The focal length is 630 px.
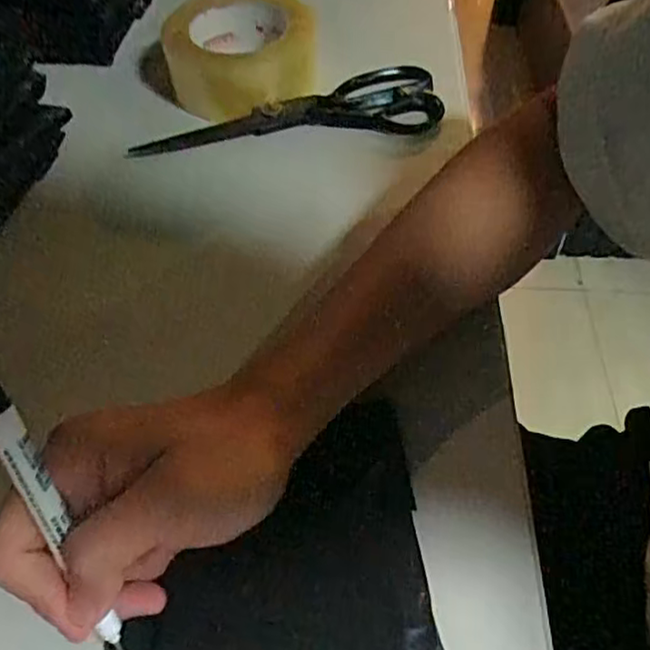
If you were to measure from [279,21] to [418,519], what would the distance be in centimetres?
40.7

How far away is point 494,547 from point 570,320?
1002mm

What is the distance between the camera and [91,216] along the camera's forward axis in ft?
1.392

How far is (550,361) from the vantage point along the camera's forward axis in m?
1.245

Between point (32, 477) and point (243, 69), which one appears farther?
point (243, 69)

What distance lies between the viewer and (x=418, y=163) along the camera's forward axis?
17.74 inches

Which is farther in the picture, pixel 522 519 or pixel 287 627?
pixel 522 519

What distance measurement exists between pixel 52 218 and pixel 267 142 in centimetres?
16.0

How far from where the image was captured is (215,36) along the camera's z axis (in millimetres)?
524

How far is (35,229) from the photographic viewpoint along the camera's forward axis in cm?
41.7

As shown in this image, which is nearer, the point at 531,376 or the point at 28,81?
the point at 28,81

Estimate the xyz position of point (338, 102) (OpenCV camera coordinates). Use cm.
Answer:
(1.0, -17.1, 48.4)

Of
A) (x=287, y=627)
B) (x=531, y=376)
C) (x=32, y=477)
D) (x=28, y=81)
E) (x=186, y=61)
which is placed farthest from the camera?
(x=531, y=376)

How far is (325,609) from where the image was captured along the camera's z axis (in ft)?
0.822

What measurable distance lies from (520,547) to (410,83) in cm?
35.8

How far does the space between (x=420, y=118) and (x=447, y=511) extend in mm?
304

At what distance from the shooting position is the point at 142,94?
510 millimetres

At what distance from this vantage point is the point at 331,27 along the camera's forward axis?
772mm

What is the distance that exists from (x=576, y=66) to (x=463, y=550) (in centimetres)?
21.6

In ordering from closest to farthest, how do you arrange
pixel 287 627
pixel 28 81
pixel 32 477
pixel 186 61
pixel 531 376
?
pixel 32 477, pixel 287 627, pixel 28 81, pixel 186 61, pixel 531 376

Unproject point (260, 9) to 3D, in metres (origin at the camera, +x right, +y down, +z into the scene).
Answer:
(-0.051, -0.251, 0.503)

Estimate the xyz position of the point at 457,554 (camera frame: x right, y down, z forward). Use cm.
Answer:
(5.8, 10.0, 27.7)

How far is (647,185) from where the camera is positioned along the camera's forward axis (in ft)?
0.952
